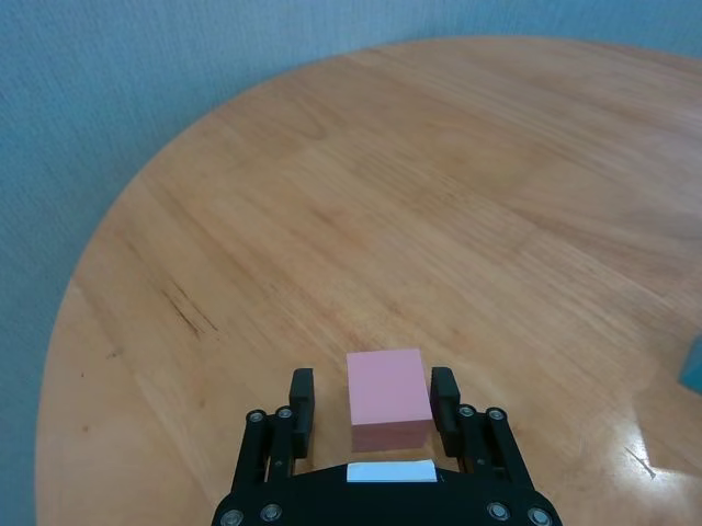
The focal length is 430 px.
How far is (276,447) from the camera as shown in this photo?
0.436 feet

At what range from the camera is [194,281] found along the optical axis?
24.1 centimetres

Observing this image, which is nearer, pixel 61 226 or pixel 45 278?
pixel 61 226

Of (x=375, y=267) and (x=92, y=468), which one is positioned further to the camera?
(x=375, y=267)

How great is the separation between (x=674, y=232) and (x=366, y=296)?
7.52 inches

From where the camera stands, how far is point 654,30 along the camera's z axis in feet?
2.08

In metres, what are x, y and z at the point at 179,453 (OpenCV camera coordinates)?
(-0.070, 0.078, 0.179)

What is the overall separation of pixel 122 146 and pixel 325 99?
7.57 inches

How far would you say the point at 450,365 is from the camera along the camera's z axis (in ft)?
0.67

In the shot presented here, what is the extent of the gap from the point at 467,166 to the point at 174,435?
24.7 cm

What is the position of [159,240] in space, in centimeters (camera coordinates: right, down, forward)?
(-11.4, -1.7, 26.3)

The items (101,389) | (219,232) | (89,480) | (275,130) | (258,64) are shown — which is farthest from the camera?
(258,64)

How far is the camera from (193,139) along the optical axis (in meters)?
0.34

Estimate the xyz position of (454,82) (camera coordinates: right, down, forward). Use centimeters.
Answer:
(9.8, -16.6, 38.5)

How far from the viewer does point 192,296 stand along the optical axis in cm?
23.4

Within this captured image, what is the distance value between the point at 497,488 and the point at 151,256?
0.22 meters

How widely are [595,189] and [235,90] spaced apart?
320mm

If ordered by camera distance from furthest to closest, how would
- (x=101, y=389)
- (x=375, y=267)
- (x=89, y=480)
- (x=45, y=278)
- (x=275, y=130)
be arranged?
(x=45, y=278) > (x=275, y=130) > (x=375, y=267) > (x=101, y=389) > (x=89, y=480)

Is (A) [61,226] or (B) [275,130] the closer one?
(B) [275,130]

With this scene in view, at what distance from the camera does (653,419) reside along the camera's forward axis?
0.18m

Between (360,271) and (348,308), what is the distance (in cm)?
2.7

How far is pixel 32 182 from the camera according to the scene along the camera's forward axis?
37.7 centimetres

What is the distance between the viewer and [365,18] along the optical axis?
418mm
